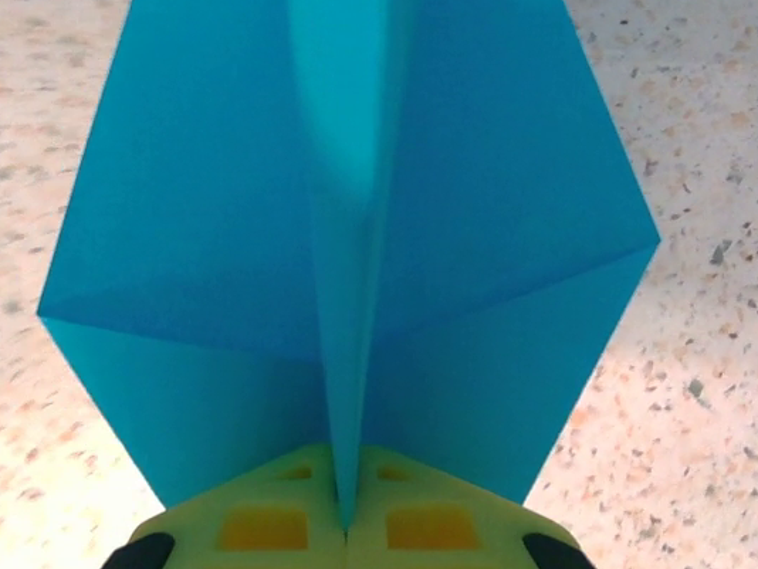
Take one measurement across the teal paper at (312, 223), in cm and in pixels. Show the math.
Physical size ~ 9.1 cm
Endpoints: (64, 223), (652, 223)
Size in the image = 652 - 64 = 588 px
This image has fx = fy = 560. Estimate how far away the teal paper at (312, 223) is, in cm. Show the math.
Distance from the camera = focal length * physical size / size in the image = 560 * 9.1 / 588 = 8.7 cm
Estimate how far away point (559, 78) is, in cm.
8.9
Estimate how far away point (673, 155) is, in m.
0.122
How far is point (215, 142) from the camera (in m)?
0.082
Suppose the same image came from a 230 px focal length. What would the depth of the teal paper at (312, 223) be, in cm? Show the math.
Distance from the camera = focal length * physical size / size in the image = 230 * 9.1 / 588 = 3.6 cm
